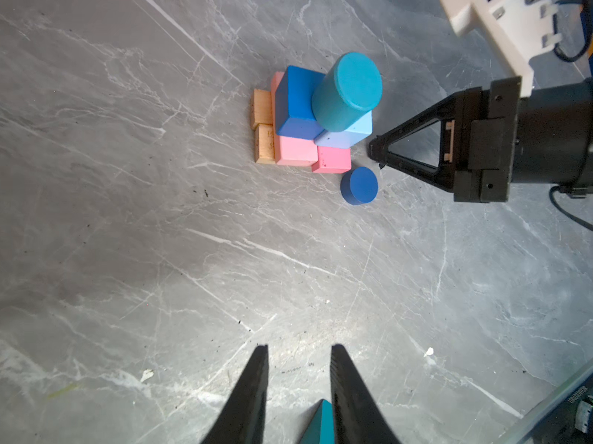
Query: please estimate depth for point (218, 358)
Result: Somewhere near 7.1 in.
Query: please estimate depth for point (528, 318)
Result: Somewhere near 12.3 in.
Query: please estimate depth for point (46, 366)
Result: Somewhere near 5.8 in.
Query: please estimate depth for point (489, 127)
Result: Somewhere near 5.5 in.
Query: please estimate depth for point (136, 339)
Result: Somewhere near 6.5 in.
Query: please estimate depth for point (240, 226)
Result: Somewhere near 7.5 in.
